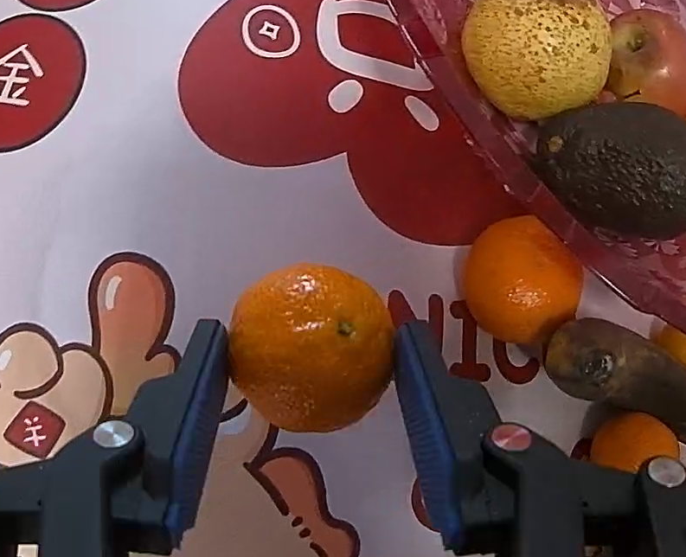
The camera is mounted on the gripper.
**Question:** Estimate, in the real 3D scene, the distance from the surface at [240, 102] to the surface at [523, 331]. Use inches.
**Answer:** around 5.2in

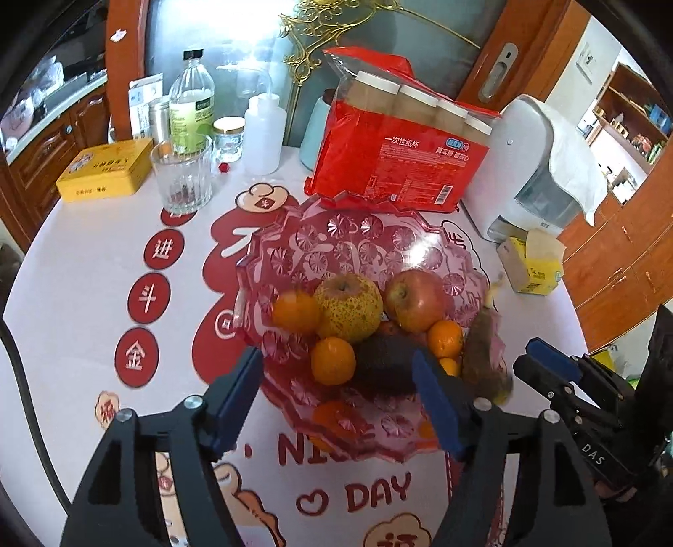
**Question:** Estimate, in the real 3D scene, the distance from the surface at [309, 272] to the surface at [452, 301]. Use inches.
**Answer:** around 6.8in

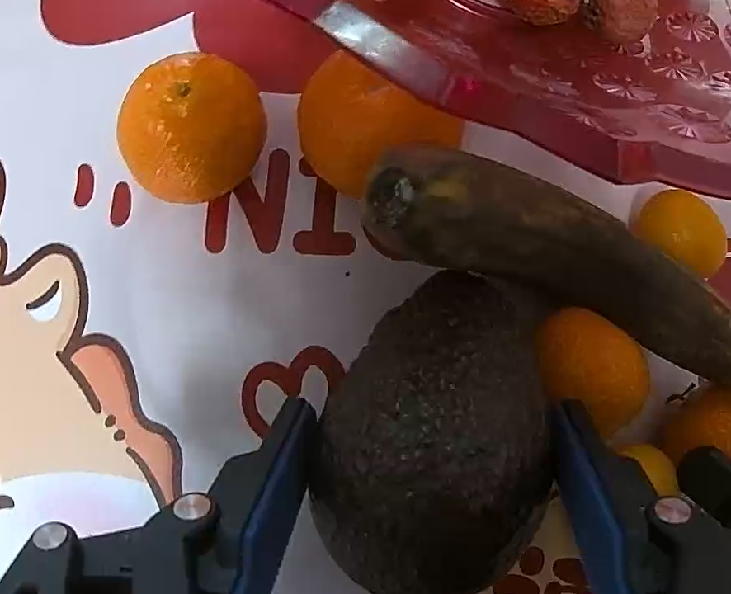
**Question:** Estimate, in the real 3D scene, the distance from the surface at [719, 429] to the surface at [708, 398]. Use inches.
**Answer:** around 0.4in

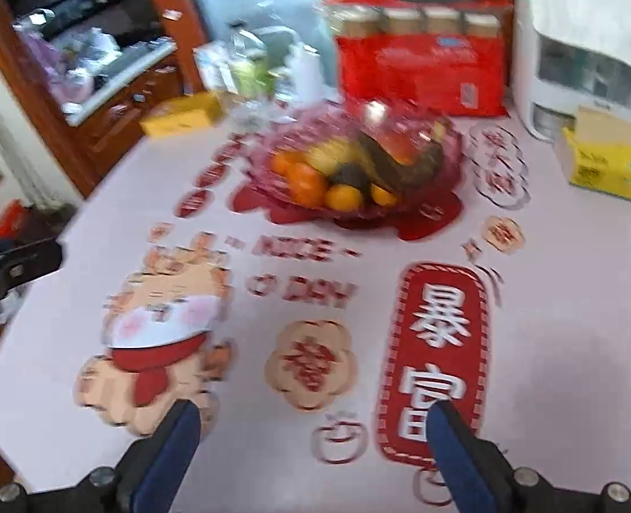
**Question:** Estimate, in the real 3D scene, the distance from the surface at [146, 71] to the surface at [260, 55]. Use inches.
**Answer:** around 50.0in

